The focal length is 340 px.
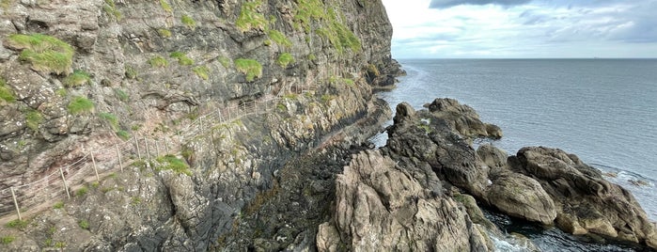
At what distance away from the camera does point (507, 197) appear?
28.5 metres

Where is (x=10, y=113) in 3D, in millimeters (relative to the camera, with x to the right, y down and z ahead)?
(-14433, -576, 15297)

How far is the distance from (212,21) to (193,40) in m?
3.59

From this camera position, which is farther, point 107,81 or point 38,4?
point 107,81

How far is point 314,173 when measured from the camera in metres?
31.1

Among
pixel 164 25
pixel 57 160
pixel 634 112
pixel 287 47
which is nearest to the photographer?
pixel 57 160

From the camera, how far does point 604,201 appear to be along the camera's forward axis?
27016 millimetres

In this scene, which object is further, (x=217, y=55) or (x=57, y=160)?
(x=217, y=55)

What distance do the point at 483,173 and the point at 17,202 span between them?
115ft

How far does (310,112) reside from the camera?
129ft

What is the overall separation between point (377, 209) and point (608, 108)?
77618 mm

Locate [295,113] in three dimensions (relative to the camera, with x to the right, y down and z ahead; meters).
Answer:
(-3.58, -1.38, 36.69)

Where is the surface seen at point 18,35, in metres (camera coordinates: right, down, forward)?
(-15.07, -4.41, 16.36)

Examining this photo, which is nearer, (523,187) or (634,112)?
(523,187)

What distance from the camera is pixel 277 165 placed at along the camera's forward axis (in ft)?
98.9

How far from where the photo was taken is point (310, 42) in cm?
4881

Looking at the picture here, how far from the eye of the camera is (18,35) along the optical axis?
16359mm

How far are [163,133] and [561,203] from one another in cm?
3288

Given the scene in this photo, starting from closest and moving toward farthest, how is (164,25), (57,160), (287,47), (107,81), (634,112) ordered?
(57,160)
(107,81)
(164,25)
(287,47)
(634,112)

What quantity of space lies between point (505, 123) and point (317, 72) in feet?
123

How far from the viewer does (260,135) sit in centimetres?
3020

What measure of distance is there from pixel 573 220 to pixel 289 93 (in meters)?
29.9

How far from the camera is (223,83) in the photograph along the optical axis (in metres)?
30.7
